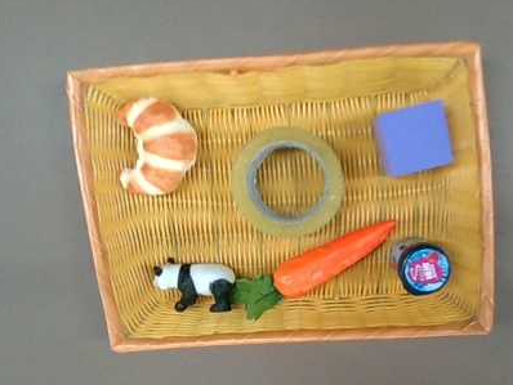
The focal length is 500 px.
Set the gripper width for the basket: how wide is it (mm)?

Approx. 279 millimeters

So how long's the basket (mm)?

Approx. 396 millimeters

The tape width (mm)?

Approx. 110 millimeters

Depth to the basket, please. Measure in mm.

Approx. 516 millimeters

What's the distance from my viewpoint to the tape (mm)?

Approx. 503 millimeters

